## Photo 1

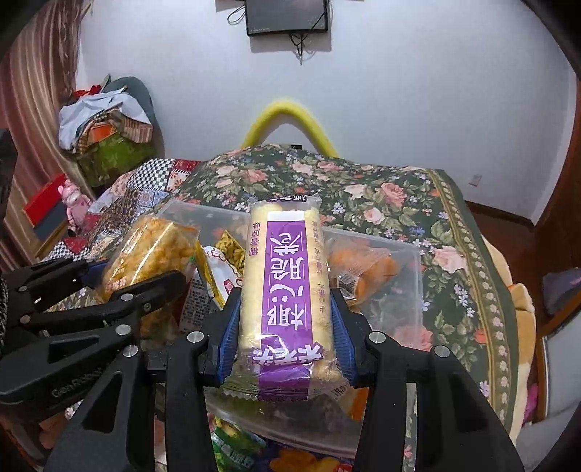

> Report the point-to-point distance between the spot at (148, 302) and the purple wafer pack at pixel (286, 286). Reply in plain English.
A straight line from the spot at (148, 302) to the purple wafer pack at pixel (286, 286) would be 73 mm long.
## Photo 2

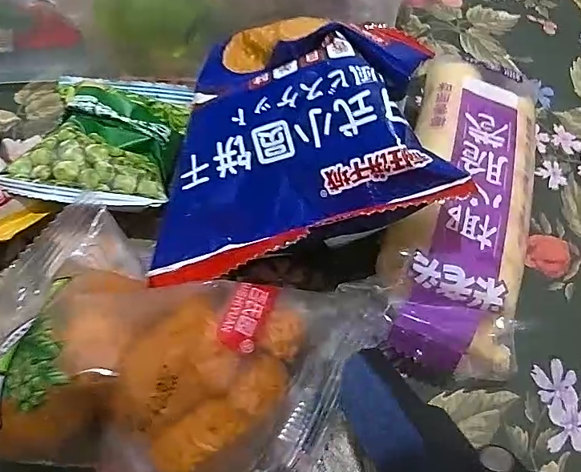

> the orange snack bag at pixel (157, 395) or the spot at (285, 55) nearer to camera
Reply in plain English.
Checking the orange snack bag at pixel (157, 395) against the spot at (285, 55), the one with less depth is the orange snack bag at pixel (157, 395).
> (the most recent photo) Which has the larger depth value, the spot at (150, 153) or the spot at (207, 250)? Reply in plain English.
Of the spot at (150, 153) and the spot at (207, 250), the more remote from the camera is the spot at (150, 153).
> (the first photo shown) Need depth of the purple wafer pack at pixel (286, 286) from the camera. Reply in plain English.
From the look of it, the purple wafer pack at pixel (286, 286) is 103 mm from the camera.
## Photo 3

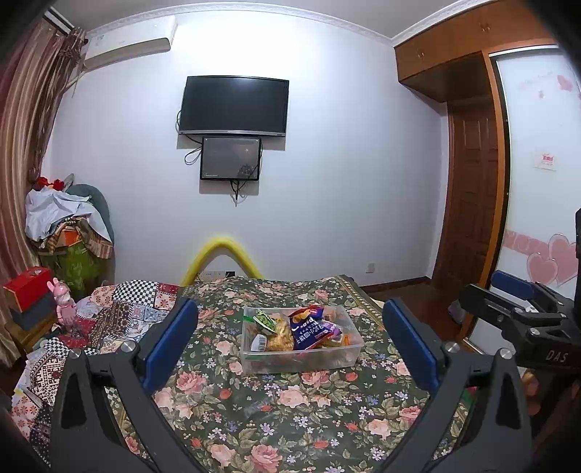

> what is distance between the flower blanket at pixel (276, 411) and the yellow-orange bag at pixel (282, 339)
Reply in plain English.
A straight line from the flower blanket at pixel (276, 411) to the yellow-orange bag at pixel (282, 339) would be 148 mm long.
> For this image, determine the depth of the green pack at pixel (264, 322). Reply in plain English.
In camera coordinates, the green pack at pixel (264, 322) has a depth of 418 mm.
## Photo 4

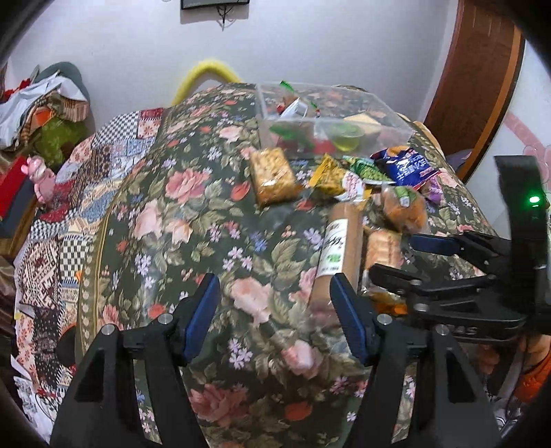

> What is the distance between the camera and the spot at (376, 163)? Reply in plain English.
In this image, the depth of the spot at (376, 163) is roughly 297 mm.
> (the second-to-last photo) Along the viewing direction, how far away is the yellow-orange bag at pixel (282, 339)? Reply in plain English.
From the lens, the yellow-orange bag at pixel (282, 339) is about 404 mm away.
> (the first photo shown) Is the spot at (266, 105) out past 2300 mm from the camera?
no
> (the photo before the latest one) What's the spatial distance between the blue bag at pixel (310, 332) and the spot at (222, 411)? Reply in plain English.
The direct distance between the blue bag at pixel (310, 332) and the spot at (222, 411) works out to 238 mm.
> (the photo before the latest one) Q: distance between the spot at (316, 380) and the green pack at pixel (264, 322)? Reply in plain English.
The estimated distance from the green pack at pixel (264, 322) to the spot at (316, 380) is 164 mm.
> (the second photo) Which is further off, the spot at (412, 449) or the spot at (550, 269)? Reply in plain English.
Between the spot at (412, 449) and the spot at (550, 269), the object deeper in the scene is the spot at (550, 269).
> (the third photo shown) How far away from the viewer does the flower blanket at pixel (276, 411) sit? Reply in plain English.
In camera coordinates, the flower blanket at pixel (276, 411) has a depth of 304 mm.
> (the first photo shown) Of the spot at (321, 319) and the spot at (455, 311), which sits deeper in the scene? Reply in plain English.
Depth comparison of the spot at (321, 319) and the spot at (455, 311): the farther is the spot at (455, 311).
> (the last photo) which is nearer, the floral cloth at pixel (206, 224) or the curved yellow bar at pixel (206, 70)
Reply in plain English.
Of the floral cloth at pixel (206, 224) and the curved yellow bar at pixel (206, 70), the one in front from the camera's view is the floral cloth.
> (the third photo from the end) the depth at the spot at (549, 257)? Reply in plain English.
Relative to the camera, the spot at (549, 257) sits at a depth of 151 mm.
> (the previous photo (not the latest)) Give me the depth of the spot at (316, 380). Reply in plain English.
The spot at (316, 380) has a depth from the camera of 381 mm.
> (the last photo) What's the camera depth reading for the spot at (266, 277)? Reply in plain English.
The distance from the camera to the spot at (266, 277) comes out to 202 mm.
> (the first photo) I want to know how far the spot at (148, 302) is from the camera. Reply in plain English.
The camera is separated from the spot at (148, 302) by 100 mm.
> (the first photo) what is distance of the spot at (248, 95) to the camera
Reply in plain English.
The distance from the camera to the spot at (248, 95) is 1044 mm.
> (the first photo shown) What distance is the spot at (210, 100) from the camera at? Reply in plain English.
The range from the camera to the spot at (210, 100) is 1090 mm.
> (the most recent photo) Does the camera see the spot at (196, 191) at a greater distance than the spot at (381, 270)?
yes
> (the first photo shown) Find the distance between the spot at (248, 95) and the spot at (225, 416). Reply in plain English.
distance from the spot at (248, 95) to the spot at (225, 416) is roughly 1320 mm
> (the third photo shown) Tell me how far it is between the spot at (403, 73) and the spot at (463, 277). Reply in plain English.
The spot at (403, 73) and the spot at (463, 277) are 2031 mm apart.
